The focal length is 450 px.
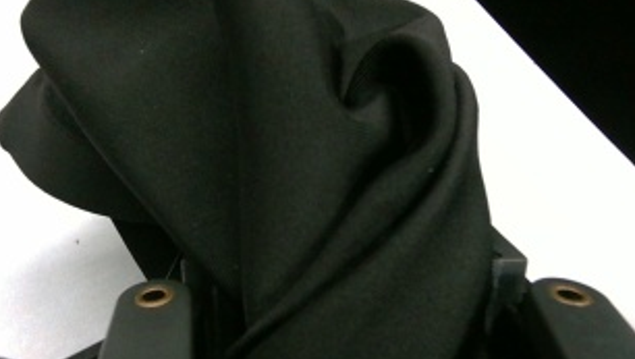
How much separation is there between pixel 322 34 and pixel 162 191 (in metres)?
0.04

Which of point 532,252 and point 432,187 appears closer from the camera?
point 432,187

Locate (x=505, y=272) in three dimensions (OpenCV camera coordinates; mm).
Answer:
(31, 16, 77)

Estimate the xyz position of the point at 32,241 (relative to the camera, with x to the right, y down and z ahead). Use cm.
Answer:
(-11.4, 2.5, 17.3)

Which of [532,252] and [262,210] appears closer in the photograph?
[262,210]

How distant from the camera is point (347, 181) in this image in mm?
70

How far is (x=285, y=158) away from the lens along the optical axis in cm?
7.0

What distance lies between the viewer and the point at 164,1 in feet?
0.28

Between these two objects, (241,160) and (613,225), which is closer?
(241,160)

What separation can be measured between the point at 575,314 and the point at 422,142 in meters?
0.03

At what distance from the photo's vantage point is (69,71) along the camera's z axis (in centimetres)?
7.9

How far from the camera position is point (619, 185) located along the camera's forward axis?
0.39 m

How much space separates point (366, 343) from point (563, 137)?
1.272ft

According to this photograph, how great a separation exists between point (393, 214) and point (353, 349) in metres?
0.02

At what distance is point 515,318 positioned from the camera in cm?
7.2

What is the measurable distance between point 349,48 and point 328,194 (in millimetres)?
28

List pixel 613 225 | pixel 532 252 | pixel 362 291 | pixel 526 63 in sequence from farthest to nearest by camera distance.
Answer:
1. pixel 526 63
2. pixel 613 225
3. pixel 532 252
4. pixel 362 291

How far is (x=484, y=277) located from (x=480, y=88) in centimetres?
33.4

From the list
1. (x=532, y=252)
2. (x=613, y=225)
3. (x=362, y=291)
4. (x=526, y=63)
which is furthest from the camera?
(x=526, y=63)

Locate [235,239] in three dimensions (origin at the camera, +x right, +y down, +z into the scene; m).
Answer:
(-0.014, 0.011, 0.078)

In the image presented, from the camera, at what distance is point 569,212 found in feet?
1.12

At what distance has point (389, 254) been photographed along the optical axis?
67mm

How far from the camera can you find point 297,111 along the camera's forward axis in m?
0.07
